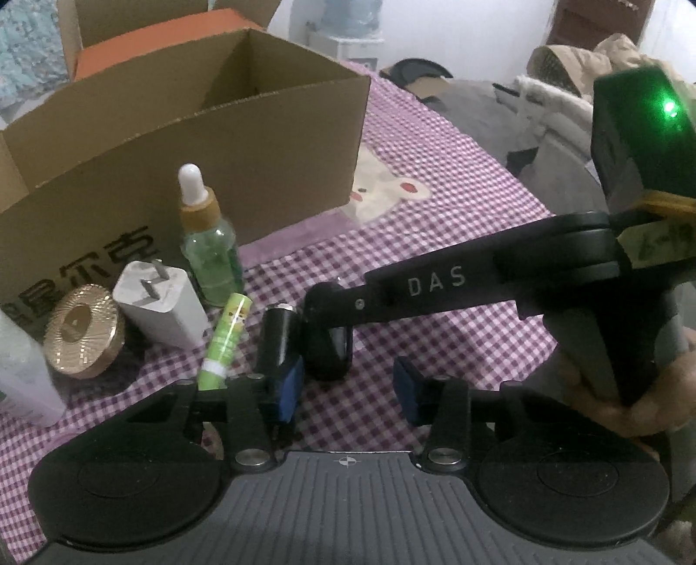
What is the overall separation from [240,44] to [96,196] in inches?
10.52

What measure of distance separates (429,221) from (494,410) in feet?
0.67

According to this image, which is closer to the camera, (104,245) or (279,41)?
(104,245)

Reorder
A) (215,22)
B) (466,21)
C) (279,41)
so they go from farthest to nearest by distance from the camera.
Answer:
(466,21)
(215,22)
(279,41)

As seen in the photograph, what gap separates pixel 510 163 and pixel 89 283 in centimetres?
74.7

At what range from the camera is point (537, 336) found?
8.44 inches

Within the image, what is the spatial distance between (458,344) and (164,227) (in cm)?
20.2

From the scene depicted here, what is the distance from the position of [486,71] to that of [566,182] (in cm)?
213.8

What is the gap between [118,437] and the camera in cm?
5.7

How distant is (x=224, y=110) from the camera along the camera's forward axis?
0.463 feet

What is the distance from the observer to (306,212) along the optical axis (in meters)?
0.25

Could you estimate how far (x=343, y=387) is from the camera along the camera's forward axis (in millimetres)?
184

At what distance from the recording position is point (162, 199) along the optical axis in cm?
15.8

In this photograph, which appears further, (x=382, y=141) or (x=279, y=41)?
(x=382, y=141)

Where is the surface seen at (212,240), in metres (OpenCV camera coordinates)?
(-0.073, -0.024, 0.161)

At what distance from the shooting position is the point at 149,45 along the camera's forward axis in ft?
1.42

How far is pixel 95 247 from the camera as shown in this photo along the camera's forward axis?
14.7 cm

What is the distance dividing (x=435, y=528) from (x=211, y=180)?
19.0 cm

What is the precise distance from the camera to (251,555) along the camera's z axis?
0.04m

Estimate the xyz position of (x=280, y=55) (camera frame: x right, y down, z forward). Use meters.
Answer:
(-0.065, -0.215, 0.243)

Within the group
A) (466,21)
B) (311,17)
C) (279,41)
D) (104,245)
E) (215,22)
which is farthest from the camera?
(466,21)

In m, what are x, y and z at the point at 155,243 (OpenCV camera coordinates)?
(-0.121, -0.027, 0.178)

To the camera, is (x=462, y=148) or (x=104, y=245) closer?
(x=104, y=245)
